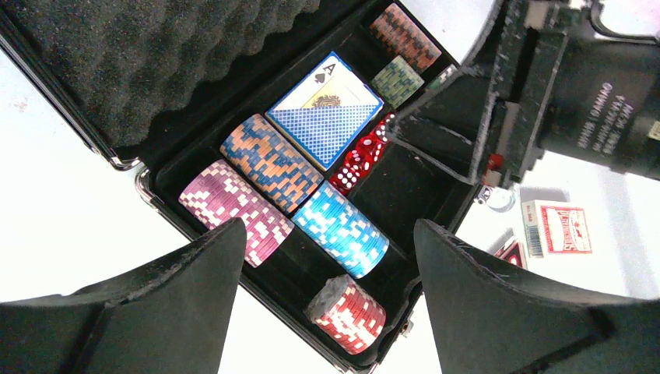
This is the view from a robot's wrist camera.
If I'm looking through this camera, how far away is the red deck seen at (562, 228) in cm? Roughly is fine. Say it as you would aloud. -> thirty-eight centimetres
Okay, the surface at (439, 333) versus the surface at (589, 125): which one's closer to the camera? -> the surface at (439, 333)
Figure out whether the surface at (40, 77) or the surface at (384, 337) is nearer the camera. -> the surface at (40, 77)
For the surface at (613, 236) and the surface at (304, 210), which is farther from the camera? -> the surface at (613, 236)
